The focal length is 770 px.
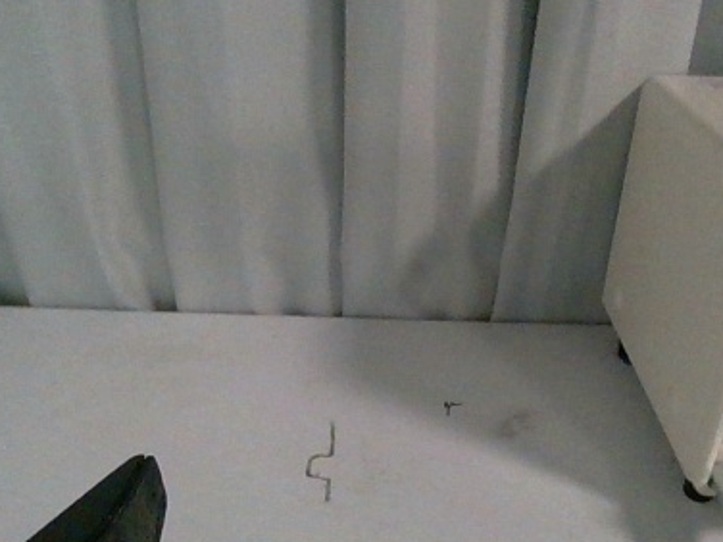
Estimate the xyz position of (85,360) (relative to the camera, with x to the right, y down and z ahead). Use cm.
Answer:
(-19.9, 6.5, 55.9)

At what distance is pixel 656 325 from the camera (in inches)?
18.01

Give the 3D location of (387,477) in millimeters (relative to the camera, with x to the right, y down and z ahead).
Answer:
(16, 124, 455)

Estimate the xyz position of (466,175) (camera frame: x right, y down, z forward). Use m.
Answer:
(0.072, -0.065, 0.525)

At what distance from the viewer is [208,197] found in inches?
21.20

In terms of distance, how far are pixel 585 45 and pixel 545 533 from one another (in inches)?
11.46

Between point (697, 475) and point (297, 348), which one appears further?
point (297, 348)

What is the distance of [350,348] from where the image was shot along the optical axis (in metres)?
0.57

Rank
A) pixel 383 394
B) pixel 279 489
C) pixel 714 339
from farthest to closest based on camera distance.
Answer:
1. pixel 383 394
2. pixel 279 489
3. pixel 714 339

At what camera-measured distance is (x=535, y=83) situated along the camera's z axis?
0.48 m

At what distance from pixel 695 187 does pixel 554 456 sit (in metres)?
0.18

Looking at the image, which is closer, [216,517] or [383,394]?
[216,517]

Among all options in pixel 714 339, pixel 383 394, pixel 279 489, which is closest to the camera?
pixel 714 339

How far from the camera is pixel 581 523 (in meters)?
0.42

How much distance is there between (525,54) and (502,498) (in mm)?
273

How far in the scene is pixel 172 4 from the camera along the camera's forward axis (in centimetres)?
46.9

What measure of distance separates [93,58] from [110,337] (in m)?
0.21

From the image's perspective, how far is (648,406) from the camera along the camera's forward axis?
0.51 m

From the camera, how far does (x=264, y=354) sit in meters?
0.57

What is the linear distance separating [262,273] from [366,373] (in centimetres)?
10.8

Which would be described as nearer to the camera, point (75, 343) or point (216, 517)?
point (216, 517)

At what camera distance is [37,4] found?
1.554 ft

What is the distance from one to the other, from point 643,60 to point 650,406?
22.7 centimetres
